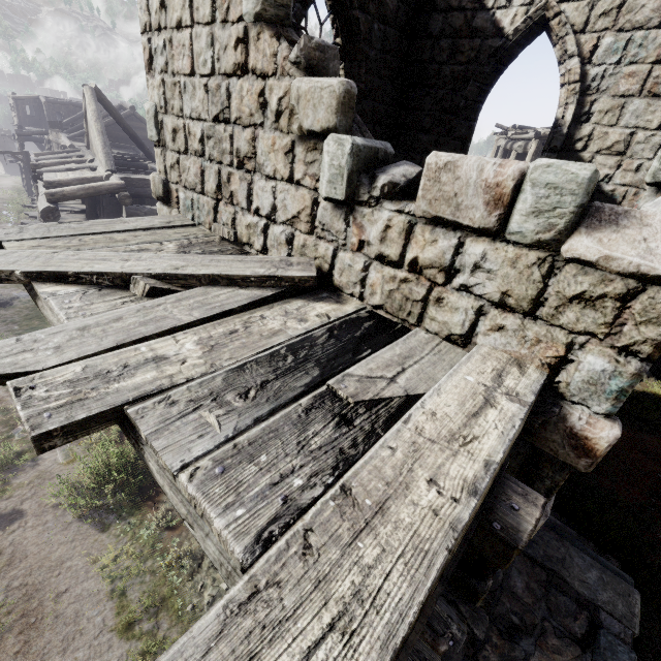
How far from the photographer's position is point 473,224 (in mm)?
2172

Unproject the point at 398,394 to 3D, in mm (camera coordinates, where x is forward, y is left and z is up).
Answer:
(1968, -403, -378)

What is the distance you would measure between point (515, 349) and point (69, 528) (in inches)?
350

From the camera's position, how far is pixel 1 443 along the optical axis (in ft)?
26.9

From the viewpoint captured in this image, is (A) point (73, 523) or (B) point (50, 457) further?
(B) point (50, 457)

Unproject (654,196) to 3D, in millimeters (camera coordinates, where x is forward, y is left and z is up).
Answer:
(2160, -2116, 874)

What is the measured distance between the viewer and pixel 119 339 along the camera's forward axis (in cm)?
204

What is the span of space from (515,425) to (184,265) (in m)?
2.73

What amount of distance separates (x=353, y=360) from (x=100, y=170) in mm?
17532

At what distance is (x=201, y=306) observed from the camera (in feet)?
8.17

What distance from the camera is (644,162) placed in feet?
17.7

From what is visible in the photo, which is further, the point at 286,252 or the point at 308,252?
the point at 286,252

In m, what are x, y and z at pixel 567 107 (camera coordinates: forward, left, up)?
(5.80, -4.16, 3.91)

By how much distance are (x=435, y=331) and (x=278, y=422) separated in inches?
59.9

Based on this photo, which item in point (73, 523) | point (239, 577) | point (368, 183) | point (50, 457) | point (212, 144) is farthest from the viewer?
point (50, 457)

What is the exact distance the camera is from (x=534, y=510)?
1473 mm

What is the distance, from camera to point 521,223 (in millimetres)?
2002

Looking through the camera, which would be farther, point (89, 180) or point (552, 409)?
point (89, 180)

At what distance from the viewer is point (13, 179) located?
37.4 metres

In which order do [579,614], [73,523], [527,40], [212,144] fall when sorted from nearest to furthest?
[212,144]
[579,614]
[527,40]
[73,523]

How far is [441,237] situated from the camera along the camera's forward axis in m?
2.37

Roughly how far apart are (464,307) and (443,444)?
118 cm

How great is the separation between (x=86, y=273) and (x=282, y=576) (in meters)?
2.69
